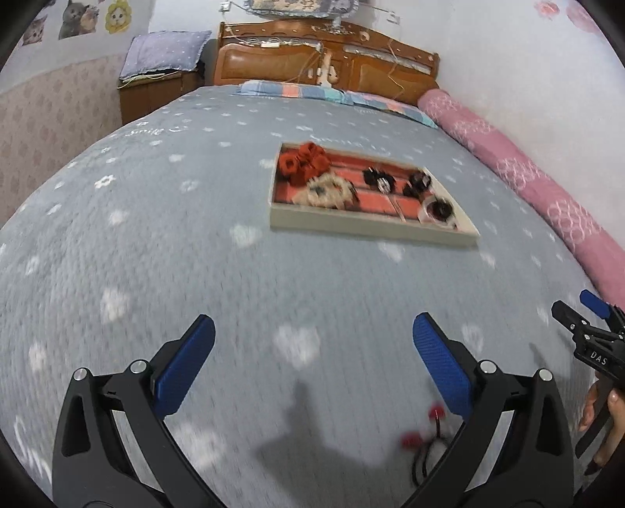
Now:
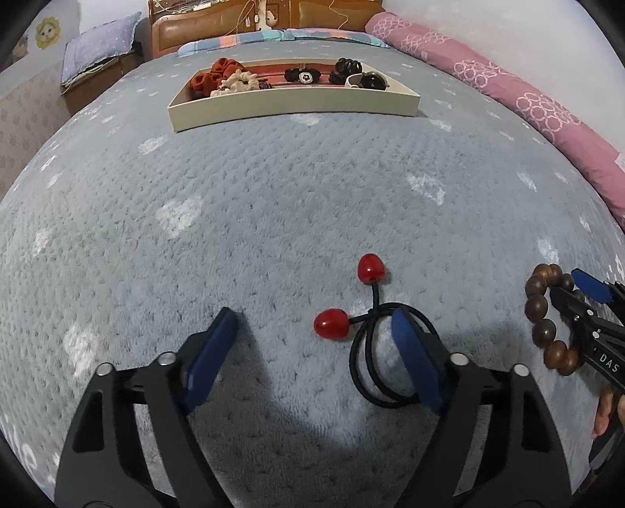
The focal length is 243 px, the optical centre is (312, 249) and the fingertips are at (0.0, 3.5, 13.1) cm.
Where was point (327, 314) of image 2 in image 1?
[407, 434]
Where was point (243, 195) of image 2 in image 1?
[354, 338]
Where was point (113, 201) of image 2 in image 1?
[216, 302]
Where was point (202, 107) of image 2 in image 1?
[304, 217]
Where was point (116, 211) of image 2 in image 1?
[223, 316]
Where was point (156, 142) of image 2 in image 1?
[249, 233]
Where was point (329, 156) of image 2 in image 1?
[411, 301]
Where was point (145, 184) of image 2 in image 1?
[251, 294]
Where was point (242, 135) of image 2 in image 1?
[341, 262]
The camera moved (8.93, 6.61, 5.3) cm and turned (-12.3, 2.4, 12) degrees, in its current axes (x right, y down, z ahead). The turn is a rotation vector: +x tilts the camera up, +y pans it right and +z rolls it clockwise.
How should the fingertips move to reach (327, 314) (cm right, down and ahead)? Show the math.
Same point in image 1: (407, 434)
Lens distortion: too large to triangulate
Estimated depth ≈ 10.6 cm
Right of the camera ≈ 0.7 cm
Down from the camera ≈ 3.0 cm
Offset = (right, down, depth) − fingertips = (0.7, 3.0, 10.6) − (0.0, 3.5, 13.1) = (0.7, -0.5, -2.5) cm
Is that point where the fingertips would close? maybe
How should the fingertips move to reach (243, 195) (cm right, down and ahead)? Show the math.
Same point in image 1: (354, 338)
Lens distortion: too large to triangulate
Estimated depth ≈ 16.6 cm
Right of the camera ≈ -4.9 cm
Down from the camera ≈ -3.9 cm
Offset = (right, down, depth) − fingertips = (-4.9, -3.9, 16.6) − (0.0, 3.5, 13.1) = (-4.9, -7.4, 3.5) cm
Is that point where the fingertips would close? no
